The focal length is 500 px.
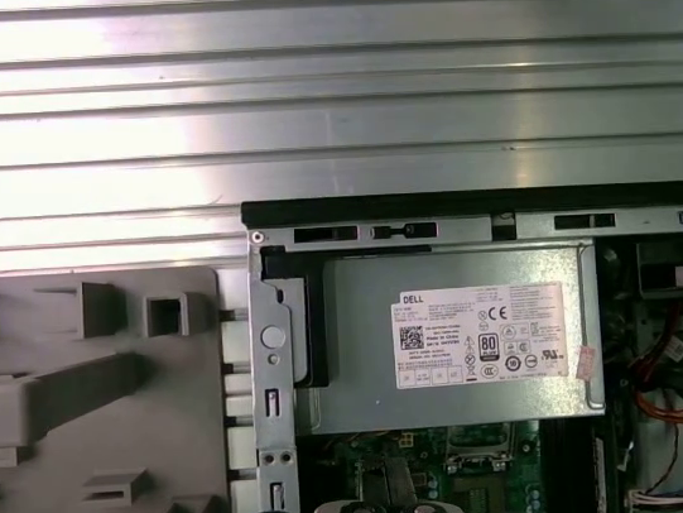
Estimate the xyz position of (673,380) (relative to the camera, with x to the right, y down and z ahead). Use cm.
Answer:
(22.1, 8.3, 32.0)

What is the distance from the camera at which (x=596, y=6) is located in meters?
0.397

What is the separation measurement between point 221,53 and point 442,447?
34.0 cm

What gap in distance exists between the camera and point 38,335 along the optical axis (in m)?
0.371

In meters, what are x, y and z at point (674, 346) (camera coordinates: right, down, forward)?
(0.221, 0.060, 0.319)

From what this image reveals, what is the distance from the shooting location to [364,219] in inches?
8.37

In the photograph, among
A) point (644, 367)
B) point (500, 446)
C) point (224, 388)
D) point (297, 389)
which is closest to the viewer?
point (297, 389)

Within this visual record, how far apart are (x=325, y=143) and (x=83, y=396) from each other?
9.43 inches

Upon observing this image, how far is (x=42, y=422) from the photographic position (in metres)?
0.242

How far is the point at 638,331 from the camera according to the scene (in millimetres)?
342

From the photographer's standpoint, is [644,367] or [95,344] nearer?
[644,367]

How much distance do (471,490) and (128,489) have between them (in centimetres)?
24.1

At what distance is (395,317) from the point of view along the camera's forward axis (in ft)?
0.719

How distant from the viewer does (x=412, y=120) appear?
390mm

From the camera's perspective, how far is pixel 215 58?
0.395 meters

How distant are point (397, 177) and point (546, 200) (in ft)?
0.601

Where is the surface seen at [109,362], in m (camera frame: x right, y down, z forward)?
(-0.157, 0.071, 0.336)

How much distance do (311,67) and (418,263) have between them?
0.774ft

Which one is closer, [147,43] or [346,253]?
[346,253]

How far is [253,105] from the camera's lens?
392mm

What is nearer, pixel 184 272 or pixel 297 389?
pixel 297 389

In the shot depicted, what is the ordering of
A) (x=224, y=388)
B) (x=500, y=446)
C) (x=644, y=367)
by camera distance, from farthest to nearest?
1. (x=224, y=388)
2. (x=500, y=446)
3. (x=644, y=367)

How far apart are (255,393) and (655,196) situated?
7.49 inches
